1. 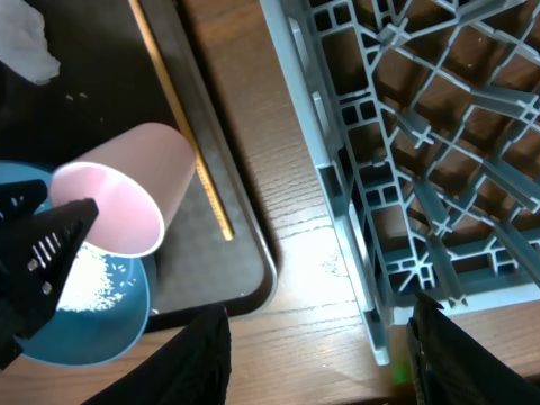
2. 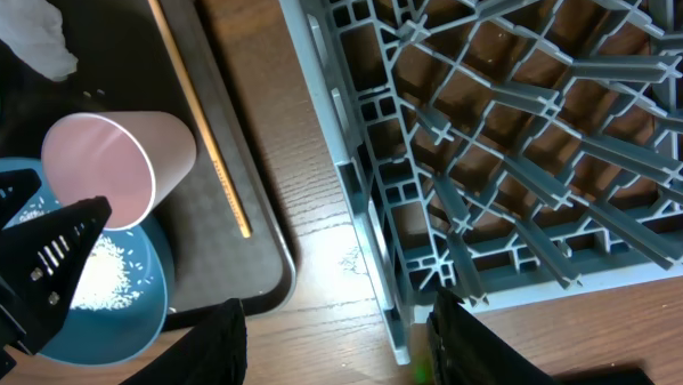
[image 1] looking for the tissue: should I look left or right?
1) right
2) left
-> 2)
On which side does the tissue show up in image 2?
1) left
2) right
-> 1)
